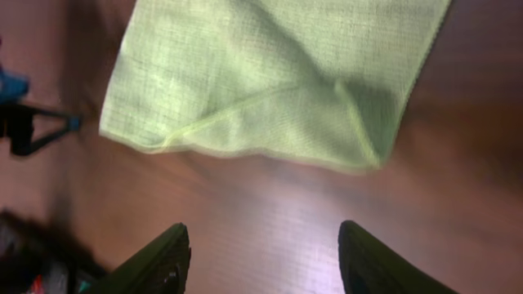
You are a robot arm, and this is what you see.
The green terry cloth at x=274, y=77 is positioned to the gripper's right.
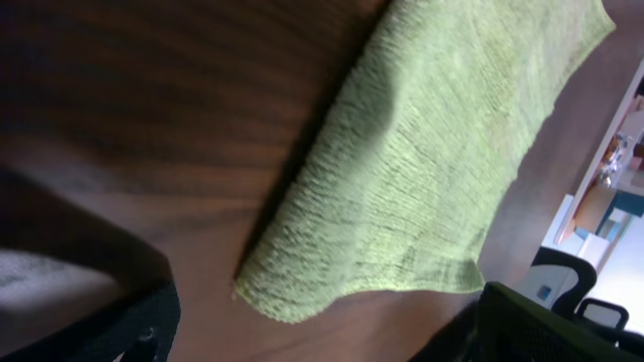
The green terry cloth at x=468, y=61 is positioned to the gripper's right.
